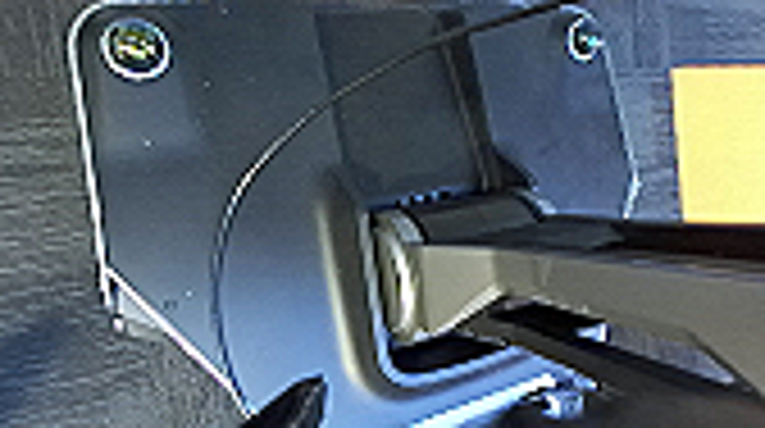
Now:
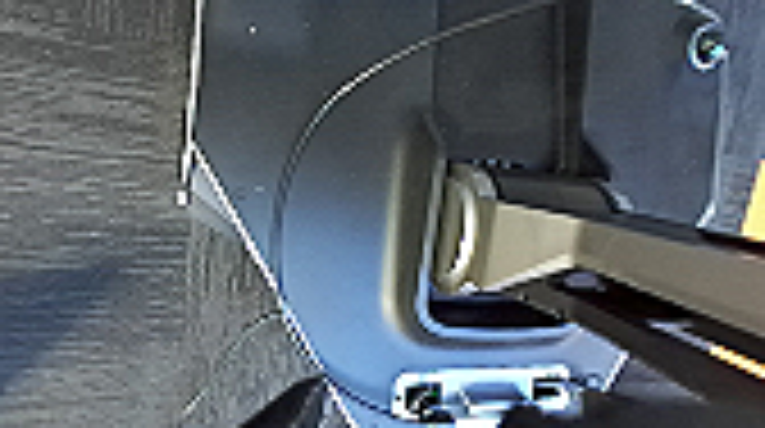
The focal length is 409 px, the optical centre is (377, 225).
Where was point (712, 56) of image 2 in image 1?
[590, 47]
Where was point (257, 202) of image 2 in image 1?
[191, 307]
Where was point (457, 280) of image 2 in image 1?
[409, 328]
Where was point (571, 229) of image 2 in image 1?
[489, 260]
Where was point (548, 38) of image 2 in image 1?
[440, 69]
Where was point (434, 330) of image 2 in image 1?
[405, 381]
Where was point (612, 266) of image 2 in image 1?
[532, 289]
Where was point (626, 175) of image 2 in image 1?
[546, 176]
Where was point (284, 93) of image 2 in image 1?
[192, 191]
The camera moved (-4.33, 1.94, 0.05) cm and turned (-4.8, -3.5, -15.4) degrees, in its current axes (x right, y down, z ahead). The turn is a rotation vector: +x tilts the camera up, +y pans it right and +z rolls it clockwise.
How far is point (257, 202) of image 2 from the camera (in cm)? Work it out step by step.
Same point in image 1: (191, 307)
Lens distortion: small
Corrected for the turn = (191, 307) rotated by (4.8, 3.5, 15.4) degrees = (212, 224)
Parallax in x = 212 − 257 = -45 px
Pixels from centre = 212 − 377 = -165 px
Depth = (focal length × move right − pixels from centre × move ahead) ÷ parallax = (409 × (-4.33) − (-165) × 0.05) ÷ (-45) = (-1770.97 − (-8.25)) ÷ (-45) = -1762.72 ÷ (-45) = 39.2 cm
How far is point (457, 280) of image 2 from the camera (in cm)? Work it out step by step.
Same point in image 1: (409, 328)
Lens distortion: small
Corrected for the turn = (409, 328) rotated by (4.8, 3.5, 15.4) degrees = (410, 301)
Parallax in x = 410 − 457 = -47 px
Pixels from centre = 410 − 377 = 33 px
Depth = (focal length × move right − pixels from centre × move ahead) ÷ parallax = (409 × (-4.33) − 33 × 0.05) ÷ (-47) = (-1770.97 − 1.65) ÷ (-47) = -1772.62 ÷ (-47) = 37.7 cm
